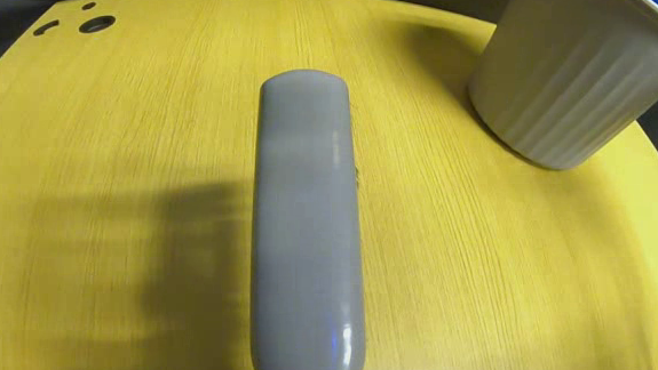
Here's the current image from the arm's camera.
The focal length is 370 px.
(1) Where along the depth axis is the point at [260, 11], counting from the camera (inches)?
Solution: 18.2
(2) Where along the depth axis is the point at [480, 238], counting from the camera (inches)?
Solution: 12.0
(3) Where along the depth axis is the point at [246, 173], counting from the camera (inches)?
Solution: 11.8
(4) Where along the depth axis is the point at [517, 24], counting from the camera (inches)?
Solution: 11.8
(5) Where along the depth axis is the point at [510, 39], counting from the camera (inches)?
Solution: 12.4
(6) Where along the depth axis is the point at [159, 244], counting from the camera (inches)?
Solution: 9.8
